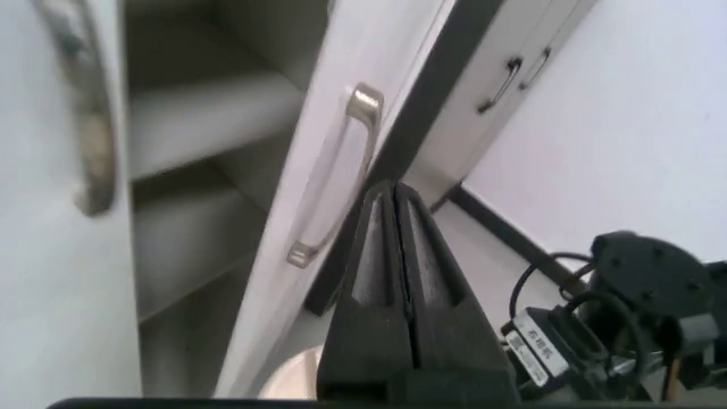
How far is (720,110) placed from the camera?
2.433ft

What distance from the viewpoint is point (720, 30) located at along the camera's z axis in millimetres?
689
